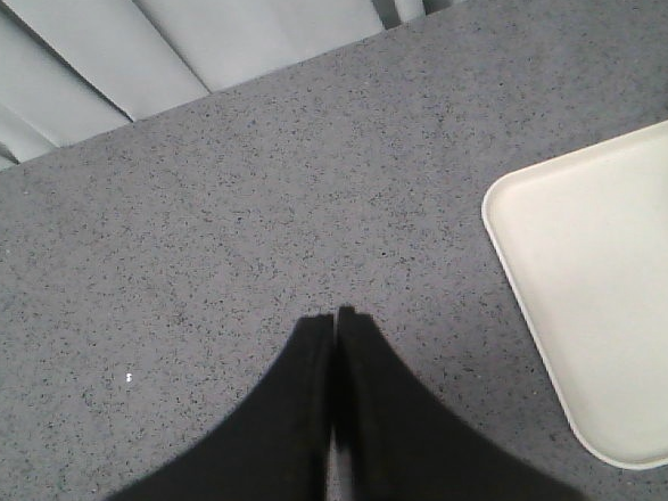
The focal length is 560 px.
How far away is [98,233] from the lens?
1.772 feet

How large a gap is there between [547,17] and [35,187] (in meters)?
0.536

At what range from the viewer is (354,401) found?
8.8cm

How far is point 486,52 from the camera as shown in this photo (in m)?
0.508

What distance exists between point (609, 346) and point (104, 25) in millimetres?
465

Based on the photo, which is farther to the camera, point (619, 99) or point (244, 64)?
point (244, 64)

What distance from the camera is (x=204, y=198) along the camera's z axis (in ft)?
1.723

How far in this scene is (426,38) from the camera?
0.535 m

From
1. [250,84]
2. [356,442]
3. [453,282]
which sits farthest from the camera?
[250,84]

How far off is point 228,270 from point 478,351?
219 mm

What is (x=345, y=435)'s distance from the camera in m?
0.094

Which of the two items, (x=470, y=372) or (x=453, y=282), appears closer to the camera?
(x=470, y=372)

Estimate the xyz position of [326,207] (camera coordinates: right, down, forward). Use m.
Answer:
(-0.007, -0.037, 0.486)

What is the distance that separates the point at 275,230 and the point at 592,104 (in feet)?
0.937

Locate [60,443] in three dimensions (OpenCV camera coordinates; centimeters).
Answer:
(-21.9, 15.4, 46.0)

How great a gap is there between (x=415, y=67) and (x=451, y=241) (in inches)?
7.29

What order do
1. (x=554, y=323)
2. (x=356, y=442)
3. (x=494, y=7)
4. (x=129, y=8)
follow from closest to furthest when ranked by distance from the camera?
(x=356, y=442)
(x=554, y=323)
(x=129, y=8)
(x=494, y=7)

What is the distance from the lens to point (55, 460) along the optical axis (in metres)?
0.455

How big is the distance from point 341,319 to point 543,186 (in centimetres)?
36.7

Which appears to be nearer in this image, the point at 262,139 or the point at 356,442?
the point at 356,442

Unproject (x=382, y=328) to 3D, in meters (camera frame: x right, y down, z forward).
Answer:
(0.037, 0.059, 0.429)

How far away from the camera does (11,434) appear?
1.557 feet

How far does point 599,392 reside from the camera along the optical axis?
1.221ft
